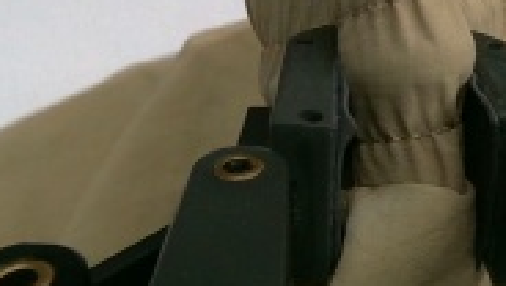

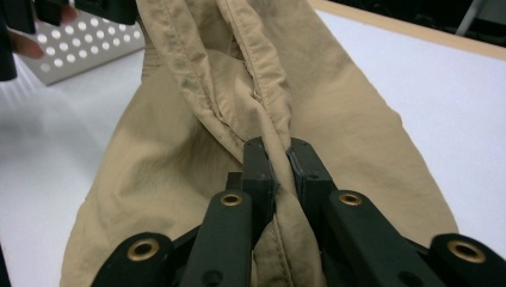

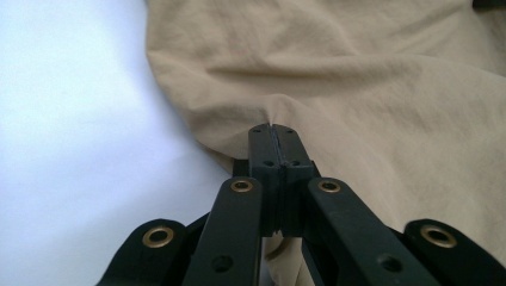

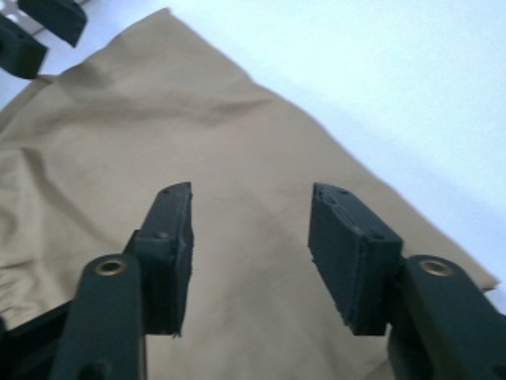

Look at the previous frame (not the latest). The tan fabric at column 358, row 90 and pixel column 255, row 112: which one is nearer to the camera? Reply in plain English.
Between the tan fabric at column 358, row 90 and pixel column 255, row 112, the one more in the foreground is pixel column 255, row 112.

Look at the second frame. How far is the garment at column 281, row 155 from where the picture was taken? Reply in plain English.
The camera is separated from the garment at column 281, row 155 by 9.6 centimeters.

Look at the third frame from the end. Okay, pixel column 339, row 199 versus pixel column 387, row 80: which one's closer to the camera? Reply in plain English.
Checking pixel column 339, row 199 against pixel column 387, row 80, the one with less depth is pixel column 339, row 199.

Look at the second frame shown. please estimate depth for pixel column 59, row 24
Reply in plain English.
The distance from the camera to pixel column 59, row 24 is 22.2 centimeters.

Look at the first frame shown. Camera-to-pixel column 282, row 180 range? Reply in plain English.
The distance between the lens and pixel column 282, row 180 is 7.4 centimeters.

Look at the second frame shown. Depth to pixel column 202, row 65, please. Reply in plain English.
The camera is separated from pixel column 202, row 65 by 15.3 centimeters.

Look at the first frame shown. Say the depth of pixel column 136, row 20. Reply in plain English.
Pixel column 136, row 20 appears at a camera distance of 28.2 centimeters.

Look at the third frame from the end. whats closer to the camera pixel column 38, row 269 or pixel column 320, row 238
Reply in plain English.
Comparing pixel column 38, row 269 with pixel column 320, row 238, the nearer to the camera is pixel column 320, row 238.

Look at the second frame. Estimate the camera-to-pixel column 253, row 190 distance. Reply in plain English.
Pixel column 253, row 190 is at a depth of 7.6 centimeters.

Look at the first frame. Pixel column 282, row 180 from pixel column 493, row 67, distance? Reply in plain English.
Pixel column 493, row 67 lies at a distance from pixel column 282, row 180 of about 4.5 centimeters.

